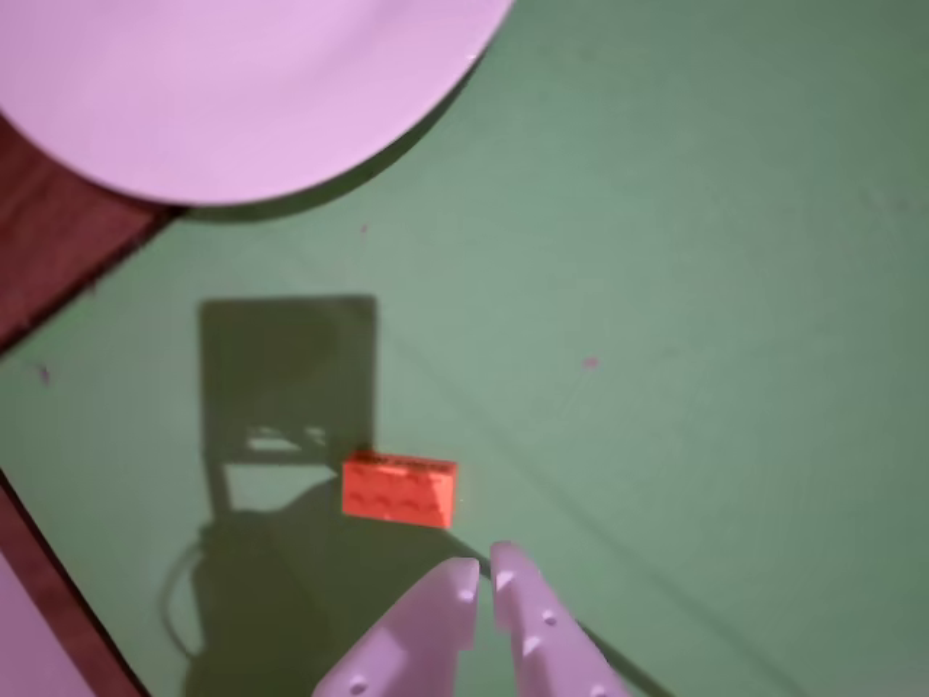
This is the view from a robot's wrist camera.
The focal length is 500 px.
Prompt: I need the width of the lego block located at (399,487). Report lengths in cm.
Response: Approx. 2.0 cm.

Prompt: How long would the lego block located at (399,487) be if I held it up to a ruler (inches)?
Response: Approx. 1.4 in.

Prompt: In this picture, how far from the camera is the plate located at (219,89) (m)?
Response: Approx. 0.155 m.

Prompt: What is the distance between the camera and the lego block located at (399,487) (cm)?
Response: Approx. 15.5 cm.

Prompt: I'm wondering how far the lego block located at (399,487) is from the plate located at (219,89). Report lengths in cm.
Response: Approx. 13.4 cm.

